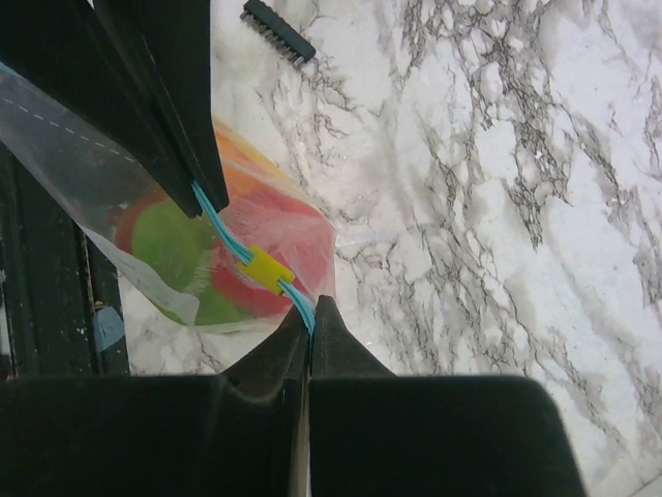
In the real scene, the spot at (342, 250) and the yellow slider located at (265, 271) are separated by 25.3 cm, point to point.
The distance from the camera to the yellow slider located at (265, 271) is 11.2 cm.
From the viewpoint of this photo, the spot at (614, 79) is 40.1 cm away.
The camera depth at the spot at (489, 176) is 38.1 cm.
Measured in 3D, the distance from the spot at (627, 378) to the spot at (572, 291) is 9.6 cm.
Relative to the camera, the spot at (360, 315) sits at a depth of 36.1 cm.
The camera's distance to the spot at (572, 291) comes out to 37.9 cm.
